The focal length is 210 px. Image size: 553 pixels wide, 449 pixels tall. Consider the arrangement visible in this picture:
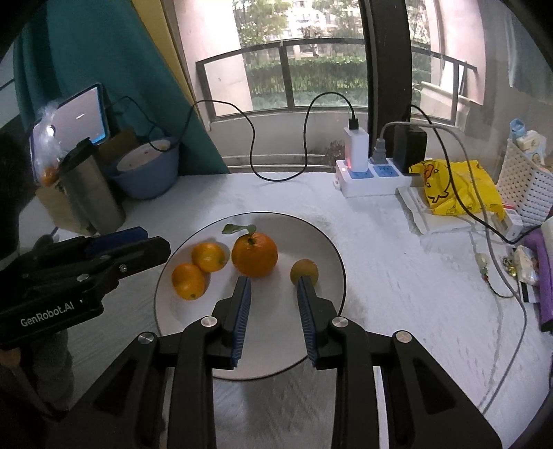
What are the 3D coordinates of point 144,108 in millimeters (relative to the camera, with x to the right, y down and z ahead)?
(-309, -283, 386)

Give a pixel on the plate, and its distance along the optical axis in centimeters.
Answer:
(277,345), 15.1 centimeters

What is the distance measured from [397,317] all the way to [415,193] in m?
0.170

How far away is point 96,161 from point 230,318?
0.338 metres

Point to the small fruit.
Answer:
(304, 272)

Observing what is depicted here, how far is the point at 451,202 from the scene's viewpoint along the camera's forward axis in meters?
0.175

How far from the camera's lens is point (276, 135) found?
5.441ft

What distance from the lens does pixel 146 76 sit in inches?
9.82

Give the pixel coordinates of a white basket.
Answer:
(525, 187)

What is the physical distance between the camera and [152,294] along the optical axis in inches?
8.26

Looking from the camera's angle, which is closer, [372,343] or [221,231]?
[372,343]

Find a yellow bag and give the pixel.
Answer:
(465,185)

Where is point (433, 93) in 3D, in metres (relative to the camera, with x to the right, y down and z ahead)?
(1.461, -1.208, 1.237)

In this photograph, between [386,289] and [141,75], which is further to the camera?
[141,75]

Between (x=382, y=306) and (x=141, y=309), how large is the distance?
0.821 ft

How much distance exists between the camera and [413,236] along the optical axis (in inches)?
8.34

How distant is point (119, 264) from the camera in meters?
0.097

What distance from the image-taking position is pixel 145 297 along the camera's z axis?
20.7 cm

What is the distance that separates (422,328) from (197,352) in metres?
0.180

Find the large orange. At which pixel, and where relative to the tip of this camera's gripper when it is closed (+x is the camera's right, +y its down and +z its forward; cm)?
(255, 255), offset (-1.7, -1.1, 5.9)

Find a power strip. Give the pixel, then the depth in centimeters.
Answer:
[366,176], 27.0 centimeters

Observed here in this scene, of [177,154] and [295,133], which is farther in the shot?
[295,133]

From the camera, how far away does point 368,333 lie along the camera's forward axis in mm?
70
